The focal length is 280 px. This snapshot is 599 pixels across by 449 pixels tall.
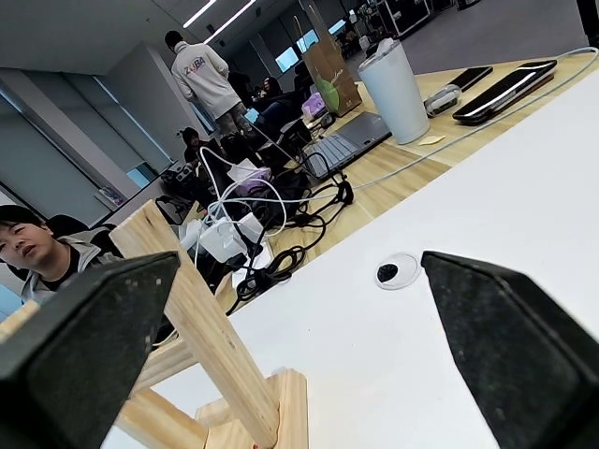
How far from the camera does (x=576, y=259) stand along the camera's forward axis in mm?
234

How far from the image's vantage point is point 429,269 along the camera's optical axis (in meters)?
0.10

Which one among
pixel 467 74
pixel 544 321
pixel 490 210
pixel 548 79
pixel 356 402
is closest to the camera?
pixel 544 321

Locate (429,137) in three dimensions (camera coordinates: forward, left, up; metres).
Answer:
(0.558, -0.255, 0.203)

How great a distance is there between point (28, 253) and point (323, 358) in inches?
40.11

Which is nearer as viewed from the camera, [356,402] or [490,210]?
[356,402]

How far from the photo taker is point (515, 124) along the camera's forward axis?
1.404 feet

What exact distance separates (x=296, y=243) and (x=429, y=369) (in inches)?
14.18

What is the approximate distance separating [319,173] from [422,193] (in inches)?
13.75

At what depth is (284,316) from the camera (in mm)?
401

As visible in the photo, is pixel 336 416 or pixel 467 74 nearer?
pixel 336 416

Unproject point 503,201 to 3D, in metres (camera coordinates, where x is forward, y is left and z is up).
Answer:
(0.323, -0.232, 0.045)

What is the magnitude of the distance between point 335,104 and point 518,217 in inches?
38.18

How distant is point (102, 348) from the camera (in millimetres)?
62

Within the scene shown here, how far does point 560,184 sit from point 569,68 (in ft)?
1.02

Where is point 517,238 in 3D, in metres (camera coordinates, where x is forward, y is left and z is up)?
(0.279, -0.214, 0.003)

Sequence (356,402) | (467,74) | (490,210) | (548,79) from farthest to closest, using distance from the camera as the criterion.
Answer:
(467,74) > (548,79) > (490,210) > (356,402)

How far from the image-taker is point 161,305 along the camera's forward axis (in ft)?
0.28

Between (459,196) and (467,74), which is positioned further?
(467,74)

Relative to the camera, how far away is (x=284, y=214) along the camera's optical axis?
25.72 inches

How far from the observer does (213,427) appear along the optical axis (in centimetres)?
29.4

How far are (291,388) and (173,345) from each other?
110mm

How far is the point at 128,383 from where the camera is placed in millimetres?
71
